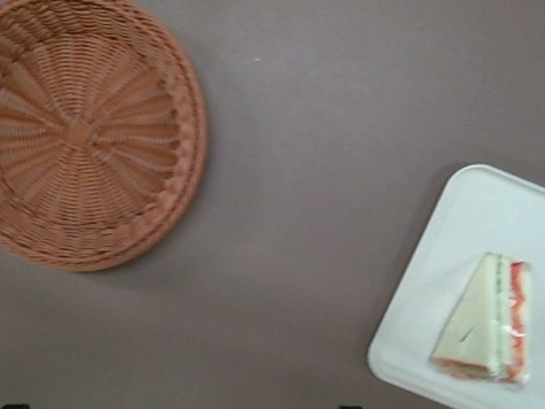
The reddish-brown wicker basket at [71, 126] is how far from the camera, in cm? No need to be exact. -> Somewhere near 57 cm.
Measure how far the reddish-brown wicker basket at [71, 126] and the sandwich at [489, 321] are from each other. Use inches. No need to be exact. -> 19 in
